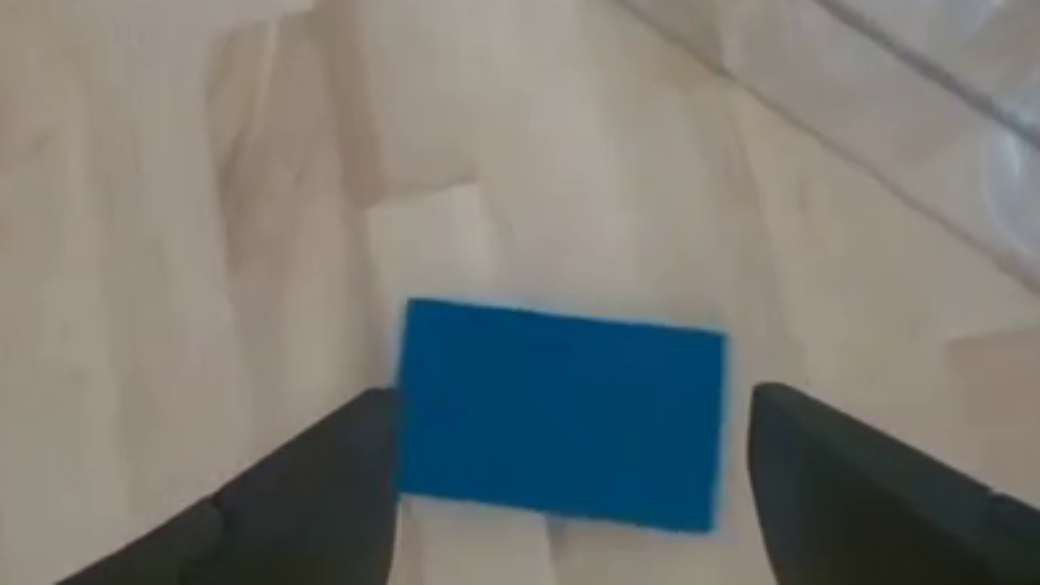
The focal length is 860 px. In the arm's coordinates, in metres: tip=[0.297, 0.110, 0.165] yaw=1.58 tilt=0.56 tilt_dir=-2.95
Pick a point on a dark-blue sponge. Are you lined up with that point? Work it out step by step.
Dark-blue sponge: at (562, 416)
Going straight down, the gripper lands at: (593, 435)
Offset right in the picture ≈ -0.010 m
Offset up in the picture ≈ 0.006 m
Picture right, in the arm's axes = (cos(yaw), sin(yaw)) = (cos(1.58), sin(1.58)) = (-0.009, 1.000)
Picture up, in the arm's axes = (-sin(yaw), cos(yaw)) = (-1.000, -0.009)
Move = offset right * picture right + offset up * picture up = -0.010 * (-0.009, 1.000) + 0.006 * (-1.000, -0.009) = (-0.006, -0.010) m
Goal = tip + move = (0.297, 0.110) + (-0.006, -0.010) = (0.291, 0.100) m
Length of the move = sqrt((-0.006)^2 + (-0.010)^2) = 0.012 m
Lined up (within 0.02 m)? 0.012 < 0.02, so yes
